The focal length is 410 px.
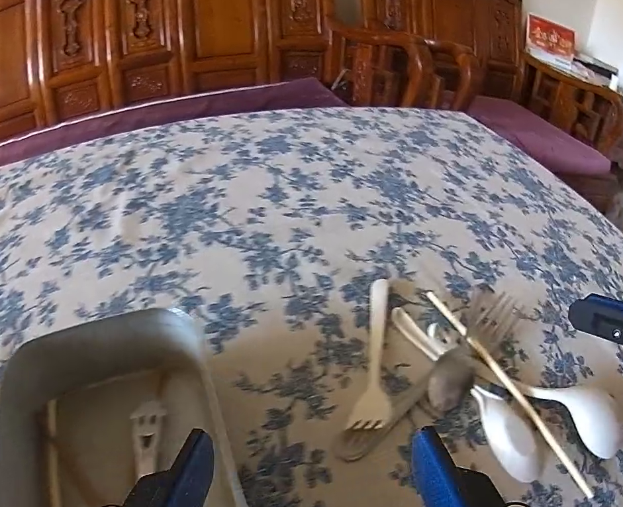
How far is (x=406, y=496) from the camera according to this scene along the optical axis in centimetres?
18.9

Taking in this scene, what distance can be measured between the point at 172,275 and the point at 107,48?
1081 mm

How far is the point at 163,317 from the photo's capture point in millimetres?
219

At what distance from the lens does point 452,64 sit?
0.882m

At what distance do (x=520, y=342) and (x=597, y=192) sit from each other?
3.701 feet

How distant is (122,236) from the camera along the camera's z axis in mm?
365

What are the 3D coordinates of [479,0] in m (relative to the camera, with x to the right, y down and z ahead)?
(0.624, -1.012, 1.261)

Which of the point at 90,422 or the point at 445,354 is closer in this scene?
the point at 90,422

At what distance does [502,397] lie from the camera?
24.4cm

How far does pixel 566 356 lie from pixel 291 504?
0.244 meters

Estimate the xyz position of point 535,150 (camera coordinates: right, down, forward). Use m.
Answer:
(0.580, -0.296, 0.940)

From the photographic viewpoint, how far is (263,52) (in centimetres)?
117.3

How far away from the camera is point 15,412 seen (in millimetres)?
173

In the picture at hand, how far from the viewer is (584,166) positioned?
3.228ft

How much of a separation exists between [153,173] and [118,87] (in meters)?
0.838

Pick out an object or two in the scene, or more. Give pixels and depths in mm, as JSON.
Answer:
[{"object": "grey tray", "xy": [103, 326], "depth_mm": 213}, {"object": "chopstick", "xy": [529, 412], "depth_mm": 223}, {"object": "white fork", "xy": [372, 372], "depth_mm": 249}, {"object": "smiley handle", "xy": [146, 432], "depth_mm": 203}, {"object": "metal fork", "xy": [494, 306], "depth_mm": 316}, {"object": "metal spoon", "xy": [447, 380], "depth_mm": 242}]

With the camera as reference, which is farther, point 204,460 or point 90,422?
point 90,422

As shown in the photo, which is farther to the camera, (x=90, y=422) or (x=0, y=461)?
(x=90, y=422)
